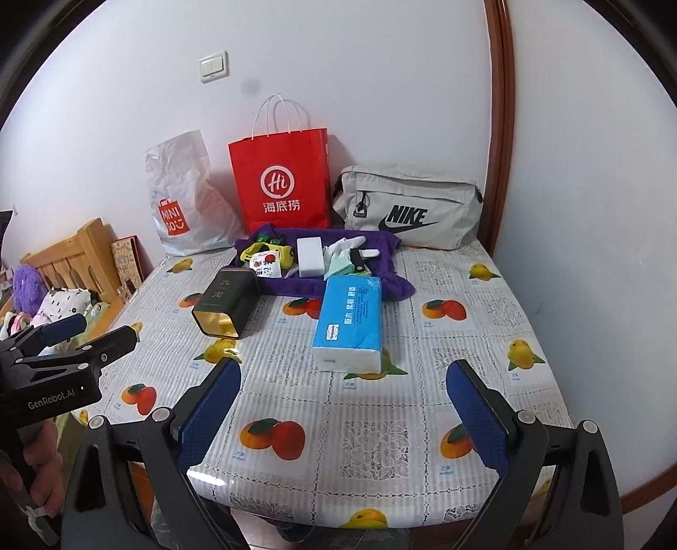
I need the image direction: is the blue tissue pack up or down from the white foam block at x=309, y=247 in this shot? down
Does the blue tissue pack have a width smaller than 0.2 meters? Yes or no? Yes
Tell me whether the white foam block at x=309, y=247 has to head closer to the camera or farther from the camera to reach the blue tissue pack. closer
